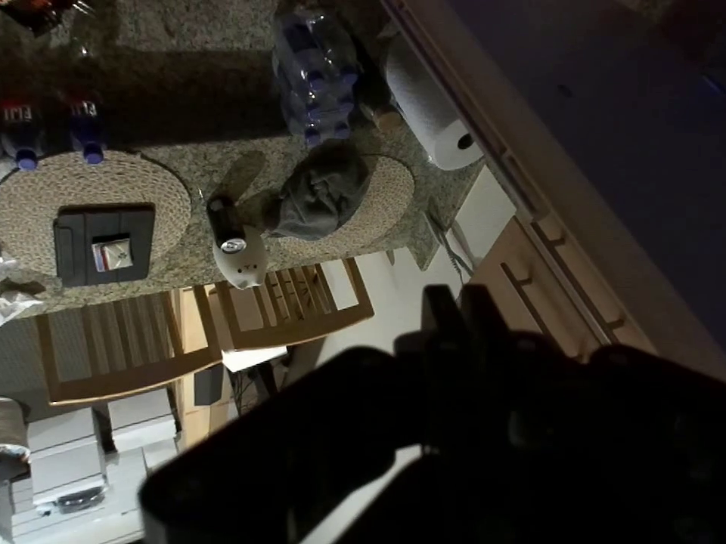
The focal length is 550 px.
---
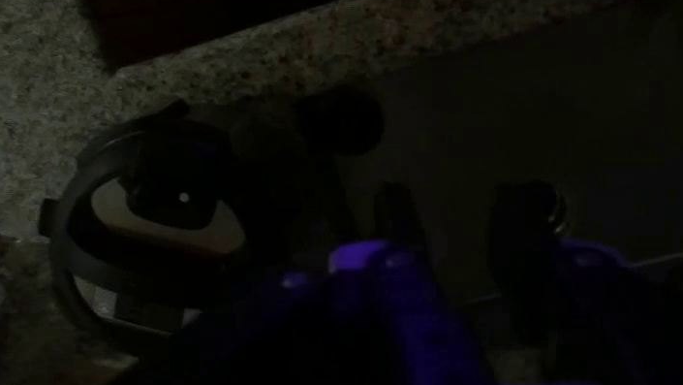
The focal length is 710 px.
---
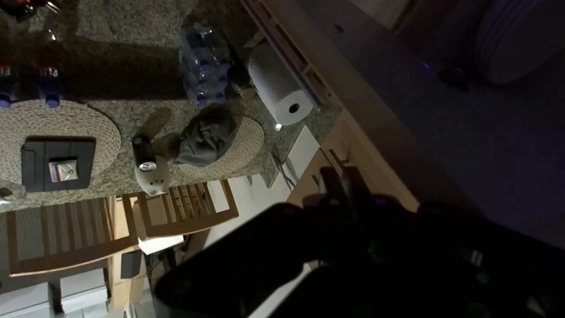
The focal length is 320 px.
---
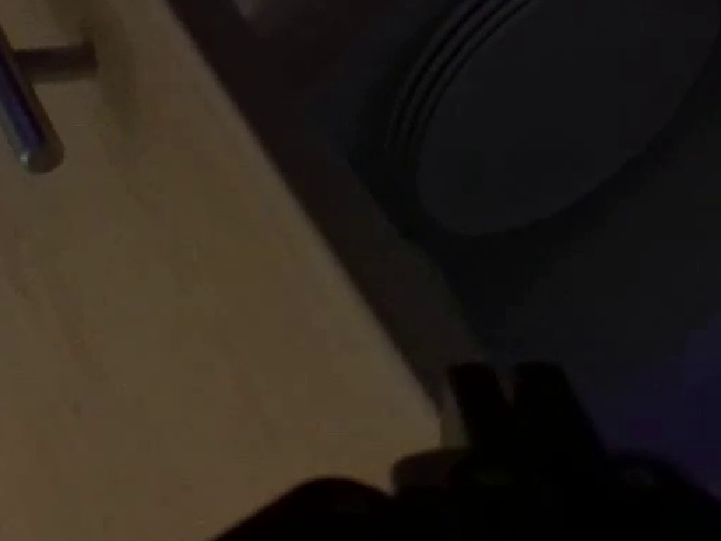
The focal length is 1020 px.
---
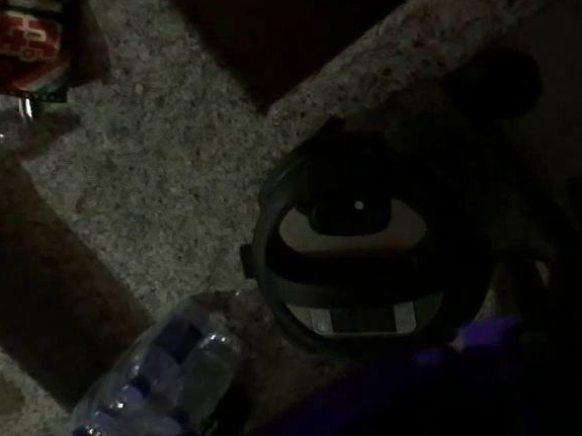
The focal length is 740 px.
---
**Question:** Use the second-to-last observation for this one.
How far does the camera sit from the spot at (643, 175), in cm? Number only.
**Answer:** 74.9

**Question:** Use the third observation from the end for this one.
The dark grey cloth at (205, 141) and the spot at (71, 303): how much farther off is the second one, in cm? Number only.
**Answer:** 191.0

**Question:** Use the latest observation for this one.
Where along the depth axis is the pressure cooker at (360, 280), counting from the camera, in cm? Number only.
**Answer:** 68.3

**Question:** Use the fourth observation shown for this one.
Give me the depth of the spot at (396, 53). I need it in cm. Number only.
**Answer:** 58.0

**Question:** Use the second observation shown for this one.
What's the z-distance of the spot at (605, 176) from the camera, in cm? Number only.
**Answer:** 97.8

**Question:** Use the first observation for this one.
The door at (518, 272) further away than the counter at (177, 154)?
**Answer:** Nope.

